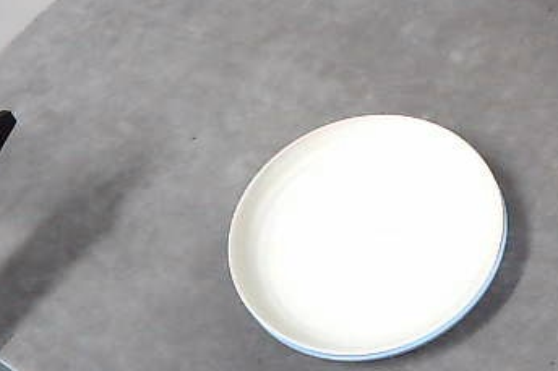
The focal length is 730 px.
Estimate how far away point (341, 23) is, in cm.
69.6
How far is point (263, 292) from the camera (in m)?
0.54
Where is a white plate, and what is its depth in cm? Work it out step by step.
Position in the image: (369, 232)
Opposite edges: (242, 300), (492, 175)
Size in the image = √((492 - 242)² + (300 - 175)²) = 280 px
True size ≈ 20.0 cm
Depth = focal length · true size / size in the image = 730 · 20.0 / 280 = 52.1 cm
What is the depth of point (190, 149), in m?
0.66
